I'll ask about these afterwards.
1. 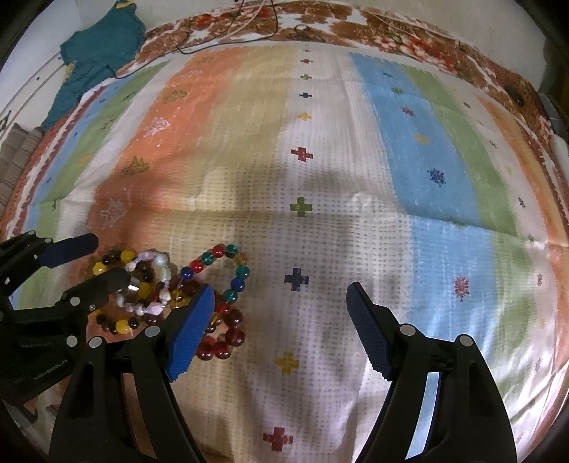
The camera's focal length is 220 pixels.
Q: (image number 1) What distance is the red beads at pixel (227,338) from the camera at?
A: 0.130m.
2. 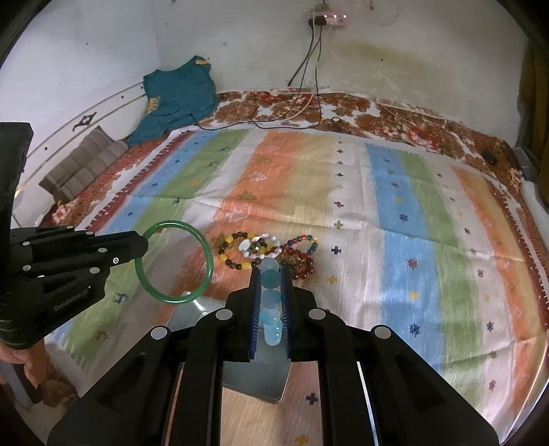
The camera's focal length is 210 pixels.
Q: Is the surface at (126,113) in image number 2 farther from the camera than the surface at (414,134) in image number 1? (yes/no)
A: Yes.
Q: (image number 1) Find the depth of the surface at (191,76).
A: 0.273m.
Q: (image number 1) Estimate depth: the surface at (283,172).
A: 0.179m.
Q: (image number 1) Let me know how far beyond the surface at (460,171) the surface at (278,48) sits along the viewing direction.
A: 0.126m.
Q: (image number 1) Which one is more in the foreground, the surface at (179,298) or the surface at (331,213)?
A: The surface at (179,298).
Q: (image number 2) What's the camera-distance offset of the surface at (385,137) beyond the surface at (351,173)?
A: 0.157m.
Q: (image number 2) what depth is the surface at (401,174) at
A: 0.480m.
